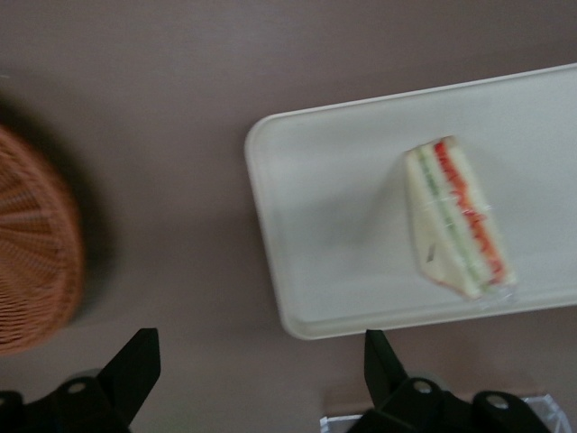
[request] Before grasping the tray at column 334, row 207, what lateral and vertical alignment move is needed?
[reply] 58 millimeters to the right and 33 millimeters up.
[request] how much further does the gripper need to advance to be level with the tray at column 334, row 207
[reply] About 210 millimeters.
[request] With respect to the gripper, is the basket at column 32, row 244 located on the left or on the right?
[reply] Left.
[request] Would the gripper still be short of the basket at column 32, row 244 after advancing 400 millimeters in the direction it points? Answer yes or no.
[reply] No.
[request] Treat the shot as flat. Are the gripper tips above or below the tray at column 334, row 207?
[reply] Below.
